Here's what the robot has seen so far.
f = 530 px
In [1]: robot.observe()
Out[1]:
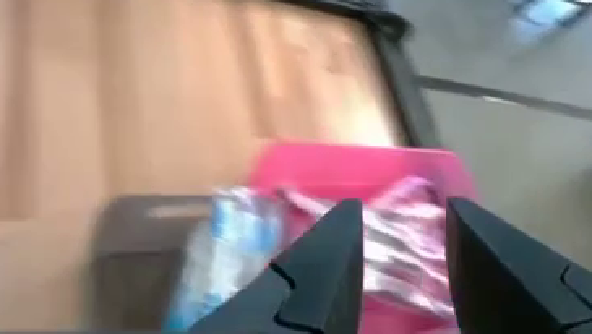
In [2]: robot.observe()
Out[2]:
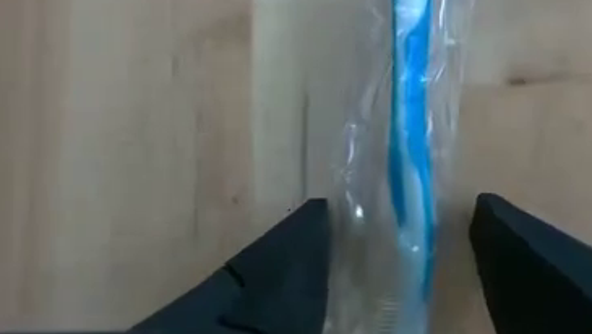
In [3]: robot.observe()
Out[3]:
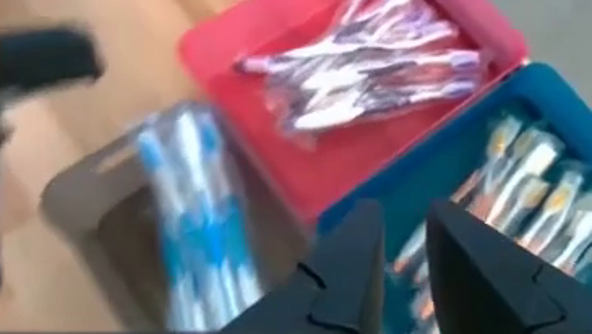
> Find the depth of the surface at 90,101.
About 49 centimetres
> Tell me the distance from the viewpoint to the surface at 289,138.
About 48 centimetres
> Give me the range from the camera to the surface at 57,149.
About 48 centimetres
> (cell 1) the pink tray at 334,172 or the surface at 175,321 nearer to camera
The surface at 175,321
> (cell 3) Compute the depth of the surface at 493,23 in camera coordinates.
About 46 centimetres
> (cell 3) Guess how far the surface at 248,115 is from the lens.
About 48 centimetres
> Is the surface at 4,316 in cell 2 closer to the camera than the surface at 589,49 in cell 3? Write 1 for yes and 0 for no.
1
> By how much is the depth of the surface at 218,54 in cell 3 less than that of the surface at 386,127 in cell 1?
18 centimetres
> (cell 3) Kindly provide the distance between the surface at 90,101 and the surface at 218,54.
About 12 centimetres
